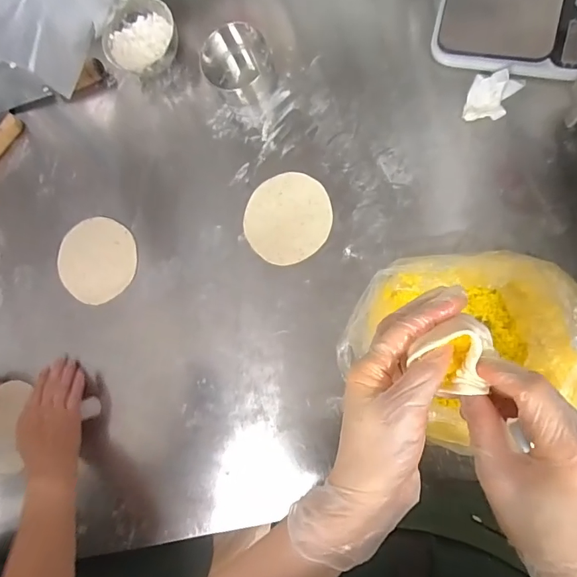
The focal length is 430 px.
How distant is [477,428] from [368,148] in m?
0.431

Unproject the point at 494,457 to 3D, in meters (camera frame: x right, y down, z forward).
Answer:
(0.125, 0.102, 0.259)

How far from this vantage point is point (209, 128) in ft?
2.127

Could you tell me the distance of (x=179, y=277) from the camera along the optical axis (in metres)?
0.642

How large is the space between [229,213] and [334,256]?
16.4 cm

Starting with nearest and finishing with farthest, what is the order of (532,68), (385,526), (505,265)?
(385,526)
(505,265)
(532,68)

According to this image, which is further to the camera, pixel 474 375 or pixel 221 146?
pixel 221 146

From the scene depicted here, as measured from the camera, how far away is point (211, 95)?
2.130 ft

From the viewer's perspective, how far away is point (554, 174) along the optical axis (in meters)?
0.544

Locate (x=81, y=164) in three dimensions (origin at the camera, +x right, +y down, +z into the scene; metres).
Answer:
(-0.331, -0.199, 0.705)

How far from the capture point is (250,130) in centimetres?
63.3

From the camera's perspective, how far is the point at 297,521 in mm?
276

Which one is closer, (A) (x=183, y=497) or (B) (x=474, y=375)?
(B) (x=474, y=375)

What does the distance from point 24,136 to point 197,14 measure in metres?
0.340

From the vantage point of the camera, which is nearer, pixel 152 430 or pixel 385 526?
pixel 385 526

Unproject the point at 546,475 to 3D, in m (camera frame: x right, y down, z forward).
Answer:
(0.143, 0.104, 0.237)

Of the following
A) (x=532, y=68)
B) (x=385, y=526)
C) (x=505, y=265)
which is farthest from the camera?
(x=532, y=68)

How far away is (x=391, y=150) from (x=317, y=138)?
10.4cm

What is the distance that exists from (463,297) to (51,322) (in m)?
0.630

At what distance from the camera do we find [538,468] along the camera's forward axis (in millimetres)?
241

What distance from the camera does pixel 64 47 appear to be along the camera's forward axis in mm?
621

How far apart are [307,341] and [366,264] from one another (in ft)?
0.431

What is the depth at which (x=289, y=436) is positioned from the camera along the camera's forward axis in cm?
58.4
